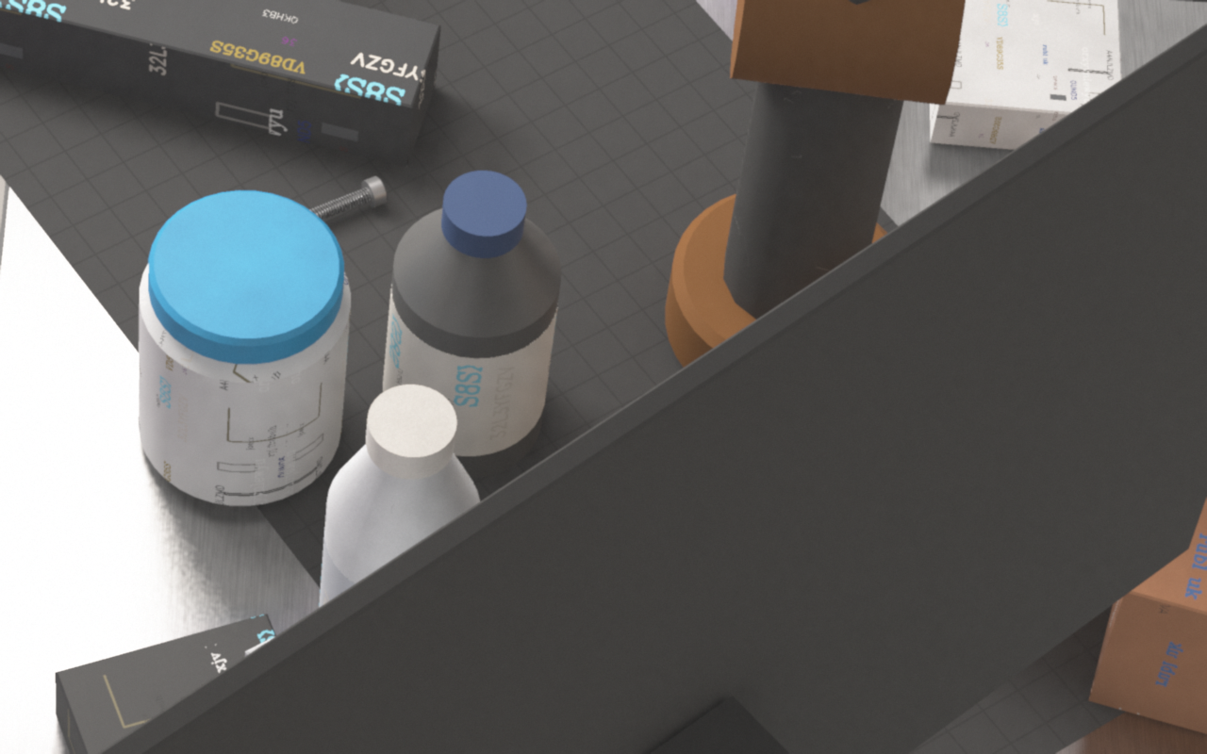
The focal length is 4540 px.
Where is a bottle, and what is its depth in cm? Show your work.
Location: (477, 318)
Edges: (389, 313), (554, 333)
Size in the image = √((554 - 389)² + (333 - 313)²) = 166 px
Physical size ≈ 6.1 cm
Depth = focal length · physical size / size in the image = 4540 · 6.1 / 166 = 166.8 cm
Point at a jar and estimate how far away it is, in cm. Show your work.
Location: (242, 348)
Edges: (239, 505), (248, 191)
Size in the image = √((248 - 239)² + (505 - 191)²) = 314 px
Physical size ≈ 12.1 cm
Depth = focal length · physical size / size in the image = 4540 · 12.1 / 314 = 174.9 cm
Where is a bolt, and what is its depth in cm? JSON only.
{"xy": [348, 202], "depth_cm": 178.1}
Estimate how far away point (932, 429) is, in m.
1.31
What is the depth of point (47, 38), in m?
1.79
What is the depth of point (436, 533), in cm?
114.0
